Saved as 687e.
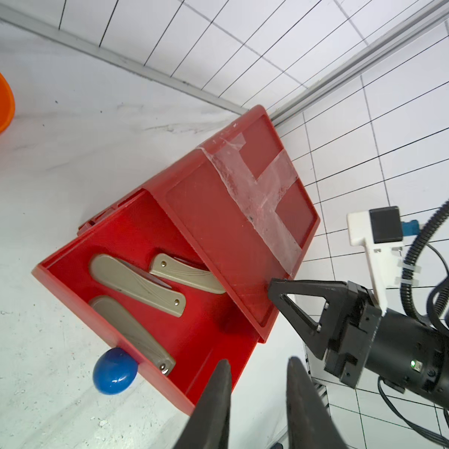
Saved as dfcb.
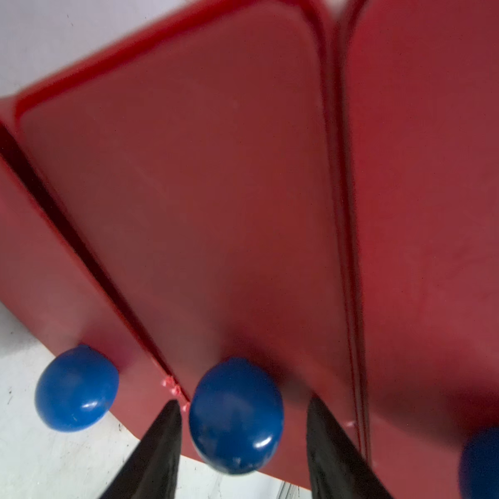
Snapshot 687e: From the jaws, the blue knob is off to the left as seen in the photo.
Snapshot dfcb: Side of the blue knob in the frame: left.
